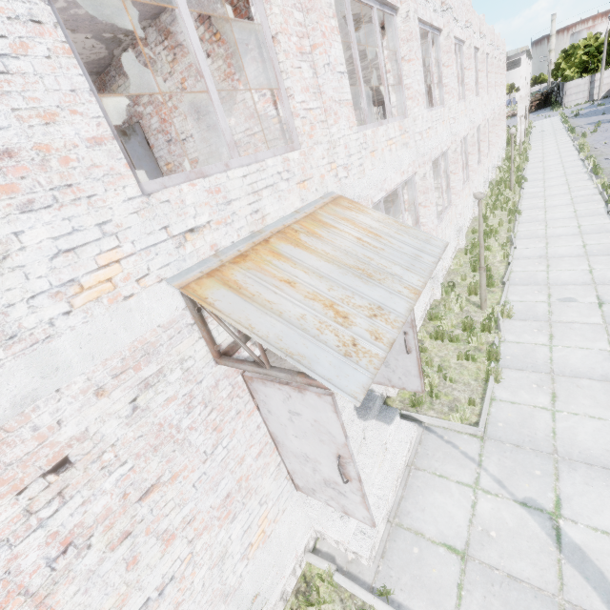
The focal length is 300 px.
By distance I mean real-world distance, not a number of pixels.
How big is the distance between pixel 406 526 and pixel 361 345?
3.85 m

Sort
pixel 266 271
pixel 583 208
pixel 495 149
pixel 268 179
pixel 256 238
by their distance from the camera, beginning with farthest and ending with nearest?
pixel 495 149, pixel 583 208, pixel 268 179, pixel 256 238, pixel 266 271

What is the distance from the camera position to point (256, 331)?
96.9 inches

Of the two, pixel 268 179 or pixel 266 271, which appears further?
pixel 268 179

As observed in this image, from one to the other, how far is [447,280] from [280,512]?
952 centimetres

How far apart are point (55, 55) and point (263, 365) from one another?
104 inches

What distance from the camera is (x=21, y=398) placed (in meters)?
1.95

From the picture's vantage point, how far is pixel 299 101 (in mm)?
4121

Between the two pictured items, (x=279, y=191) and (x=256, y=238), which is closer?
(x=256, y=238)

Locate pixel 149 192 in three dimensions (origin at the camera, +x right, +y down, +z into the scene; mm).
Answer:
(-1363, -988, 2668)

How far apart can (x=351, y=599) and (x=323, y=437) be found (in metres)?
2.74

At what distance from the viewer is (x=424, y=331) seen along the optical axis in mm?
8398

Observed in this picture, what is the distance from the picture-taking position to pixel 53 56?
2.03 meters

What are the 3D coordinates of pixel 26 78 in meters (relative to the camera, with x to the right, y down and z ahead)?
(-1.76, -1.43, 1.92)

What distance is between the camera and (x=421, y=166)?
832 centimetres

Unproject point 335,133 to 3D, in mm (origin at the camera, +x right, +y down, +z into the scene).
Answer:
(461, -2629, 4688)

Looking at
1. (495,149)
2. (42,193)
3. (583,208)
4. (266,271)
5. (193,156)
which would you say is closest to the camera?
(42,193)

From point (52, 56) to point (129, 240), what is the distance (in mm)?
1234

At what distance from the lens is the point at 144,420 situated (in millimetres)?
2588

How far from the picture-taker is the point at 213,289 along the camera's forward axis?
272cm

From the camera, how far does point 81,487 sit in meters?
2.23

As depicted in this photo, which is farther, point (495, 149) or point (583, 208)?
point (495, 149)

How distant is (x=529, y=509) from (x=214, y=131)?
7.86 m
